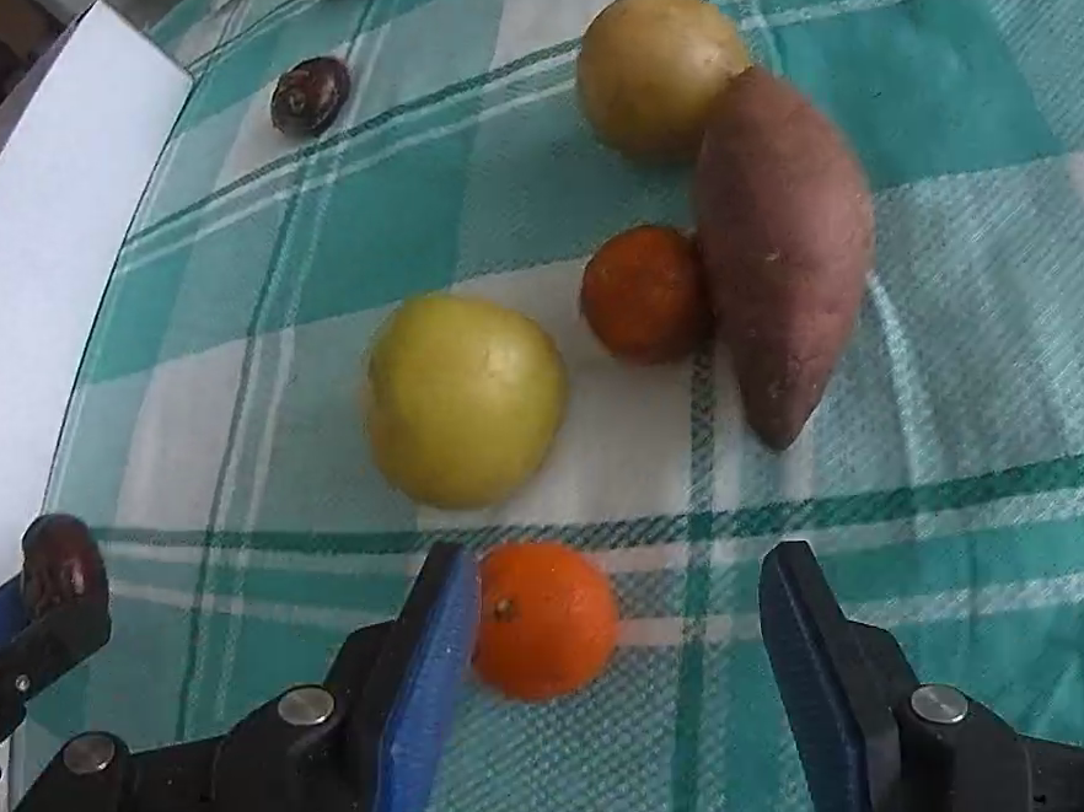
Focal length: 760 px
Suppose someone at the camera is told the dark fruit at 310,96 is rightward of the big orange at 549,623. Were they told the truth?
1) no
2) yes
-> 1
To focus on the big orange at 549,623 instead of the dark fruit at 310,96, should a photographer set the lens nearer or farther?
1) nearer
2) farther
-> 1
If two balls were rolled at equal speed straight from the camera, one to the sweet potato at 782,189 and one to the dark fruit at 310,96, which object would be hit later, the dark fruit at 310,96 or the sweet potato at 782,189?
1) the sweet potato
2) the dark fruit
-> 2
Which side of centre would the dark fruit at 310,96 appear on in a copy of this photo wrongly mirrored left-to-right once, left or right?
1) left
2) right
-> 2
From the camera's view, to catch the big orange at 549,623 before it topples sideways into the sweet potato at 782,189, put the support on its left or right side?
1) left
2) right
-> 2
